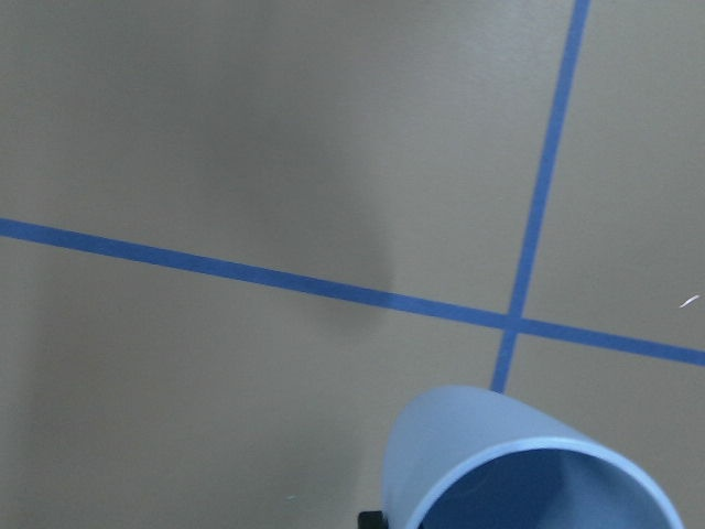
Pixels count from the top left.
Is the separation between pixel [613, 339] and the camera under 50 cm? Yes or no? yes
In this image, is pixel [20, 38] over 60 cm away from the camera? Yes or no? no
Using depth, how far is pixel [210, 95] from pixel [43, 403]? 20.7 cm
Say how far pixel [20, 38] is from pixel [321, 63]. 16.8 cm
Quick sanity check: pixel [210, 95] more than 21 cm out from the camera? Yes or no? yes
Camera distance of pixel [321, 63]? 30.4 cm
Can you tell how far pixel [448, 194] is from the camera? 32.0 cm
